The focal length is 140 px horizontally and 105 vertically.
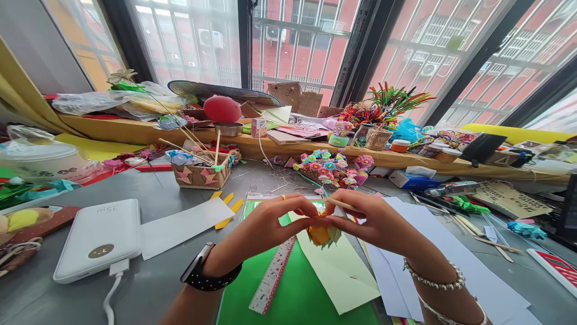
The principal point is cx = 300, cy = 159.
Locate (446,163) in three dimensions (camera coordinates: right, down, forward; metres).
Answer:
(0.566, 0.019, 0.555)

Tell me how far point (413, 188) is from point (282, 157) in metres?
0.541

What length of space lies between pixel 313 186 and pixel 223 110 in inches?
17.68

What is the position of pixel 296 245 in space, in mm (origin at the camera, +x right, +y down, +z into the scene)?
(-8, 215, 270)

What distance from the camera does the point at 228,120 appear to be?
50.4 centimetres

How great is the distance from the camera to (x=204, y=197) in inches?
13.87

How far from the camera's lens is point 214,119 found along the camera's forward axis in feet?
1.610

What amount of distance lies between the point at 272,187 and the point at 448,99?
4.549 feet

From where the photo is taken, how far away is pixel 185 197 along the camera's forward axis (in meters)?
0.349

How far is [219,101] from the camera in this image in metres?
0.452

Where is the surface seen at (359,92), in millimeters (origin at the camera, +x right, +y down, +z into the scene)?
(396, -603, 959)

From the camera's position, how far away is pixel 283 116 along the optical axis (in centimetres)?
82.1

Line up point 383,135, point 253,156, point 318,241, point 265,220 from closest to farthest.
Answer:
point 265,220 < point 318,241 < point 383,135 < point 253,156

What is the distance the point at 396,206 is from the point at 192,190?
1.929 feet

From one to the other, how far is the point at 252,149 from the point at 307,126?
330 millimetres

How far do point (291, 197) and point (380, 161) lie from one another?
0.541m

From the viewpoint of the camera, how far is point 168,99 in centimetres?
64.2

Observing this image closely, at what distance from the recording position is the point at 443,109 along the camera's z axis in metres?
1.015

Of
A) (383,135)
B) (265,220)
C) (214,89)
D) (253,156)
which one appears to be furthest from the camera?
(214,89)

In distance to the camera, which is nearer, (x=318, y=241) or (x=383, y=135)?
(x=318, y=241)

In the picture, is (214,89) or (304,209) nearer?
(304,209)

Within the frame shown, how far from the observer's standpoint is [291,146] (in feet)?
1.760
